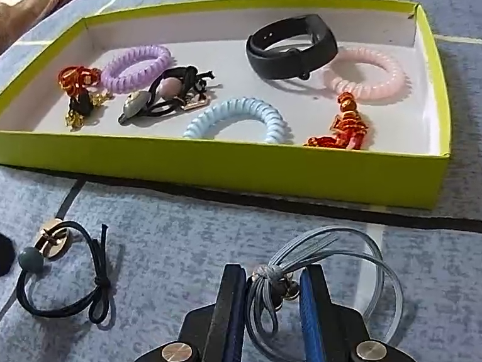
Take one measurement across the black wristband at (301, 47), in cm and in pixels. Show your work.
Real size ≈ 5.2 cm
Opposite edges: (248, 59), (335, 40)
Size in pixels = sqrt((335 - 248)^2 + (59 - 40)^2) = 89 px
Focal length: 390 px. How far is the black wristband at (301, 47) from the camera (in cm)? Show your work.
Distance = focal length * real size / size in pixels = 390 * 5.2 / 89 = 22.8 cm
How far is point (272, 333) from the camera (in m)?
0.12
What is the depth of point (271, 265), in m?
0.13
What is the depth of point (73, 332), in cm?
13.8
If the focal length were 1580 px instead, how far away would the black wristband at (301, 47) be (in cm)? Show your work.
Distance = focal length * real size / size in pixels = 1580 * 5.2 / 89 = 92.3 cm
